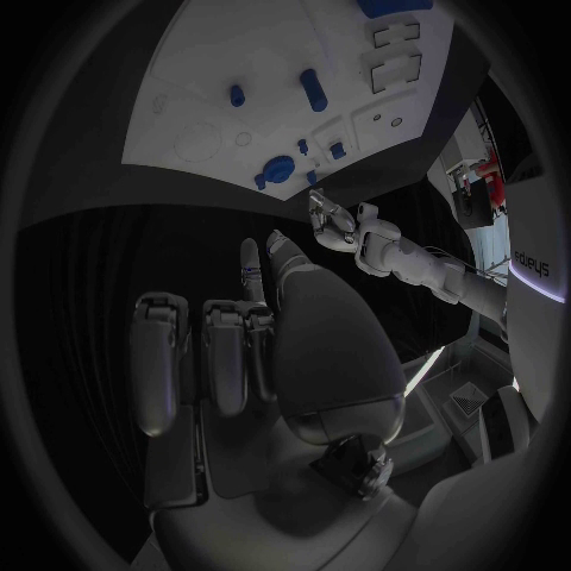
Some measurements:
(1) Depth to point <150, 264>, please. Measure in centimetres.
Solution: Maybe 62.7 centimetres.
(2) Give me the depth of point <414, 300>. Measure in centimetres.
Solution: Maybe 94.2 centimetres.
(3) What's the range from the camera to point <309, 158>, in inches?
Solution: It's 10.8 inches away.
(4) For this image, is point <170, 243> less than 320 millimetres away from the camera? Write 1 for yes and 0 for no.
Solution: 0
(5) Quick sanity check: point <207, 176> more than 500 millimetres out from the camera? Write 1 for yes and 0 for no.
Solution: 0
